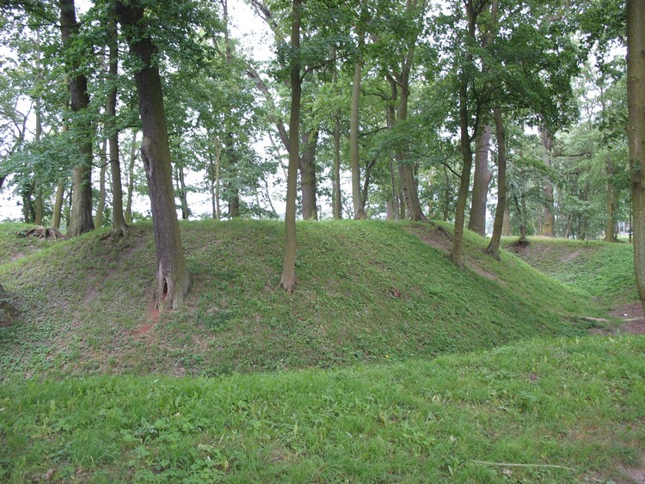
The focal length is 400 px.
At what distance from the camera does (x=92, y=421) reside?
137 inches

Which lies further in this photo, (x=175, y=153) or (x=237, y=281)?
(x=175, y=153)

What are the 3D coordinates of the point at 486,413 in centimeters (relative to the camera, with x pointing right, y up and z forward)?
(162, -169, 400)

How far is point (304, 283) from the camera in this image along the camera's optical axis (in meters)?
9.60

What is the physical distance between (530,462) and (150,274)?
26.6 feet

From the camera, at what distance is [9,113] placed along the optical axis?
21.4m

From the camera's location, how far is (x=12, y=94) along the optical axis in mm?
19312

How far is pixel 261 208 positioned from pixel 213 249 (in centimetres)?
1658

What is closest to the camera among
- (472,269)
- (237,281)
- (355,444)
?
(355,444)

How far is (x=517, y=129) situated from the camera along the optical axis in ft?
59.6

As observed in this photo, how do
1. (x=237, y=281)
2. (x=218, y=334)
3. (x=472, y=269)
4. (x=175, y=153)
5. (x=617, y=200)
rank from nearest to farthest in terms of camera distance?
(x=218, y=334) < (x=237, y=281) < (x=175, y=153) < (x=472, y=269) < (x=617, y=200)

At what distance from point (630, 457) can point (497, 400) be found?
1.17 meters

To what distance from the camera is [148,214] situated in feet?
90.4

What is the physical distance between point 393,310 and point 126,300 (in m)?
5.99

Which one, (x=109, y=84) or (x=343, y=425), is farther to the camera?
(x=109, y=84)

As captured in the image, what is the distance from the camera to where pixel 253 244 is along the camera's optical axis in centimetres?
1050

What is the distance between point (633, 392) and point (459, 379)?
5.67 ft

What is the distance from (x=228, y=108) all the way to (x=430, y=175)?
2421cm

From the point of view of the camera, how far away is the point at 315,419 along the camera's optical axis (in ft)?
12.3

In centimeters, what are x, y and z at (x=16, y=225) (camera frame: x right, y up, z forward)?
(-1076, 58, 1425)

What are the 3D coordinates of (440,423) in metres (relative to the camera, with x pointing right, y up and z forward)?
(1.09, -1.68, 3.74)

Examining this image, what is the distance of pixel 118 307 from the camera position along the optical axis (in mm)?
8227
